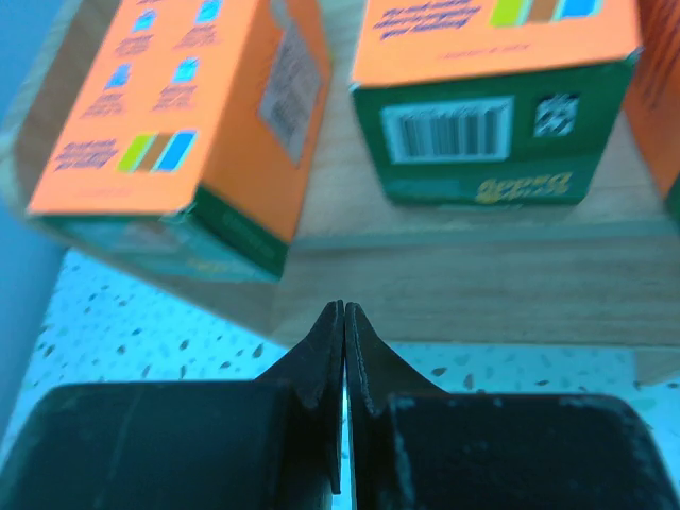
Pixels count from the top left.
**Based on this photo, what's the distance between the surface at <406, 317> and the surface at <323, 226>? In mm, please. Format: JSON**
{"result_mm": 216}

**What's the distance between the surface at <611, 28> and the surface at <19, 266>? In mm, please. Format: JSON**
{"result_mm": 1023}

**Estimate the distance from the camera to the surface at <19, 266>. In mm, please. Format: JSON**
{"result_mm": 823}

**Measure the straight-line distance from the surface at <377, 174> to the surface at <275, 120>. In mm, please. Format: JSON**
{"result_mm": 48}

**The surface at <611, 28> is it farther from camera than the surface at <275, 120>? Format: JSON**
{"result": false}

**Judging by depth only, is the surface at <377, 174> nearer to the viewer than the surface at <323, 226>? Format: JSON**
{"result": true}

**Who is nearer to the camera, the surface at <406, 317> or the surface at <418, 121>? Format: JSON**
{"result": "surface at <418, 121>"}

